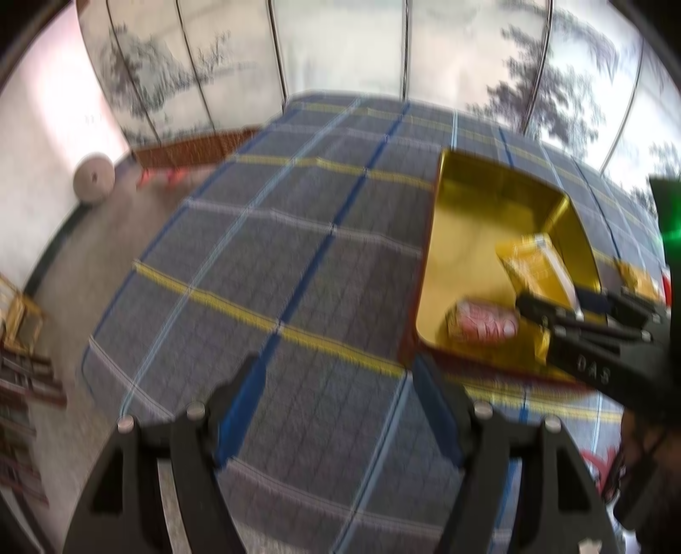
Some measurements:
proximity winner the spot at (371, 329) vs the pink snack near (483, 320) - The pink snack near (483, 320).
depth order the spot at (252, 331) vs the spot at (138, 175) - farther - The spot at (138, 175).
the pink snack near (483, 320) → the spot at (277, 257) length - 7.1 in.
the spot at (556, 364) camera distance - 3.8 in.
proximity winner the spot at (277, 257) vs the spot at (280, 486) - The spot at (280, 486).
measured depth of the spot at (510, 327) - 6.0 in.
